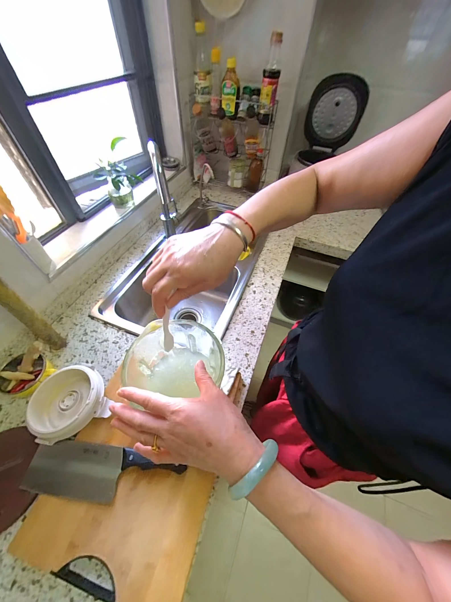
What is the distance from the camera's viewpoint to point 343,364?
0.267m

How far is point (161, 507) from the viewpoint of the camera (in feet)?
1.296

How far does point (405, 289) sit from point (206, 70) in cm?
104.5

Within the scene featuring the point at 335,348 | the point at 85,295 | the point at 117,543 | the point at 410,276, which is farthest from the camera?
the point at 85,295

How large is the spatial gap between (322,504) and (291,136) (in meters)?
1.343

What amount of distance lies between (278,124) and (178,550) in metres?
1.352

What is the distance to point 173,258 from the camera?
24.3 centimetres

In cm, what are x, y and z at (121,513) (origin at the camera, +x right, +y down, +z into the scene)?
(-18.2, 37.1, 38.2)

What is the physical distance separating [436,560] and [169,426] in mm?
271

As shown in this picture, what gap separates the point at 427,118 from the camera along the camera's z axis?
0.722 feet

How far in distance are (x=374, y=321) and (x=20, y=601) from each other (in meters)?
0.661

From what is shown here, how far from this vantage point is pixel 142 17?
26.87 inches

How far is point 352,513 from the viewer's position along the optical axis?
0.767 ft

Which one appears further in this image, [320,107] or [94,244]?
[320,107]

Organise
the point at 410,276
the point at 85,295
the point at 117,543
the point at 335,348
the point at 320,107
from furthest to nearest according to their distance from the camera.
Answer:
1. the point at 320,107
2. the point at 85,295
3. the point at 117,543
4. the point at 335,348
5. the point at 410,276

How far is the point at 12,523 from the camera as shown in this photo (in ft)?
1.265

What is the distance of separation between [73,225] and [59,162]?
79.7 cm

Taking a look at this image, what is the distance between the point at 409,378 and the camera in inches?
7.44

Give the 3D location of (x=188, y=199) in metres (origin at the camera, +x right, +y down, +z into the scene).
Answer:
(-0.184, -0.504, 1.080)

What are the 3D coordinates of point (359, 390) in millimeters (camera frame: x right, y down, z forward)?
(146, 98, 237)

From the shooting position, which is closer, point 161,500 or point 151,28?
point 161,500

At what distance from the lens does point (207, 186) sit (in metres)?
1.104

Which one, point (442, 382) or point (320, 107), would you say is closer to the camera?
point (442, 382)
